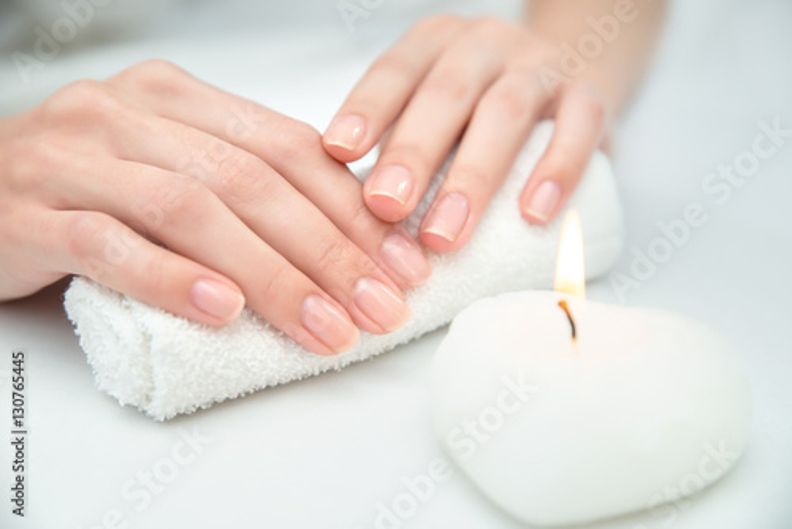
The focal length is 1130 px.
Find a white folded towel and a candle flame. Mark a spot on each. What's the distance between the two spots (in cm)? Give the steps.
White folded towel: at (270, 355), depth ≈ 40.7 cm
Candle flame: at (571, 258), depth ≈ 39.7 cm
Offset across the image ≈ 11.2 cm
Depth offset = 40.7 − 39.7 = 1.0 cm
Total distance = √(offset across the image² + depth offset²) = √(11.2² + 1.0²) = 11.2 cm
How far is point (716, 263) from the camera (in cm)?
49.3
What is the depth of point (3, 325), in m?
0.44
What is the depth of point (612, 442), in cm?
34.9
